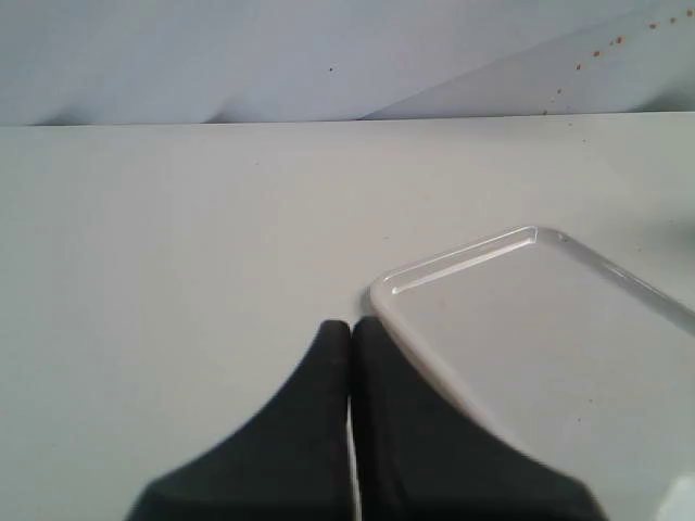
Is the surface at (465, 128) nearer to the point the photo was taken from than the surface at (21, 446)?
1. No 2. Yes
-> 1
what depth is the surface at (580, 381) at
1. 19 centimetres 2. 34 centimetres
-> 2
What's the distance from my viewpoint to the surface at (476, 399)?
1. 33 centimetres 2. 62 centimetres
-> 1
The surface at (225, 111) is less than 200 centimetres from camera, true?
1. Yes 2. No
-> 1
From this vantage point, how far off is the surface at (177, 86)?
1. 66 centimetres 2. 43 centimetres
-> 1
Give an estimate of the distance between the surface at (21, 446) and the surface at (580, 381).
1. 145 centimetres 2. 33 centimetres 3. 69 centimetres
-> 2
